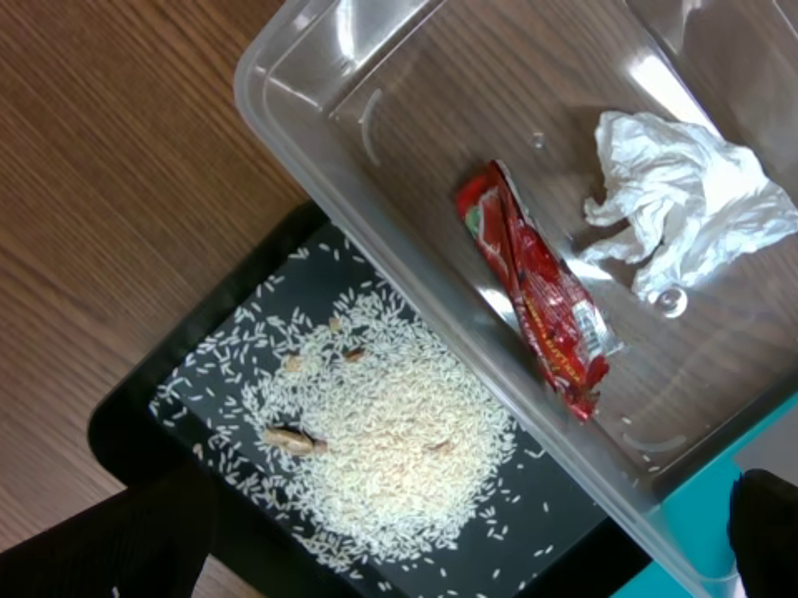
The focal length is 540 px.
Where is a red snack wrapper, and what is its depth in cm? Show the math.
Position in the image: (567, 334)
Edge pixels: (476, 176), (594, 384)
Size in the image = √((594 - 476)² + (384 - 176)²) = 239 px
Actual size ≈ 12.9 cm
Depth = focal length × actual size / size in the image = 540 × 12.9 / 239 = 29.1 cm
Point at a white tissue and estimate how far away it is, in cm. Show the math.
Position in the image: (704, 208)
Edge pixels: (685, 286), (707, 129)
Size in the image = √((707 - 685)² + (286 - 129)²) = 159 px
Actual size ≈ 7.8 cm
Depth = focal length × actual size / size in the image = 540 × 7.8 / 159 = 26.5 cm
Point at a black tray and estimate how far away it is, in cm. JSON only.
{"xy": [138, 449], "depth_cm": 29.5}
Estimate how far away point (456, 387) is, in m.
0.313
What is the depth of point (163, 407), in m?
0.305
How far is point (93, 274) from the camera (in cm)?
29.1
